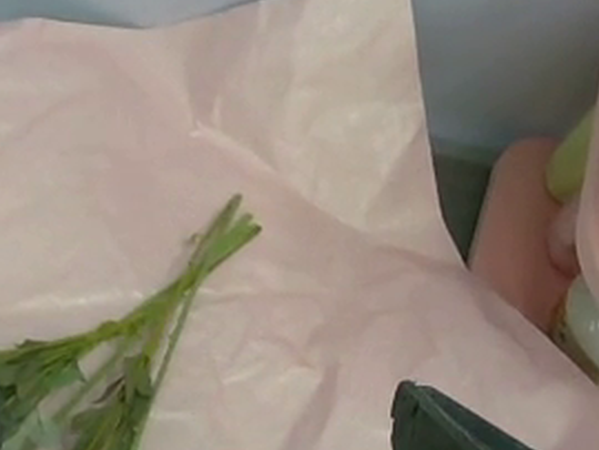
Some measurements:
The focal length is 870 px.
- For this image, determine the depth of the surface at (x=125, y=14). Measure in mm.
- That's 780 millimeters.
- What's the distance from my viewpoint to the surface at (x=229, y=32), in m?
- 0.782 meters from the camera.
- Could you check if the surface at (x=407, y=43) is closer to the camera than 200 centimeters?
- yes
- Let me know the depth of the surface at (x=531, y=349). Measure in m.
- 0.681 meters from the camera.
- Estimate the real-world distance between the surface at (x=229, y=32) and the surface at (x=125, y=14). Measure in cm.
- My estimate is 9.5 centimeters.
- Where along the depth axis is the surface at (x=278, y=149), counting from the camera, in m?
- The depth is 0.789 meters.
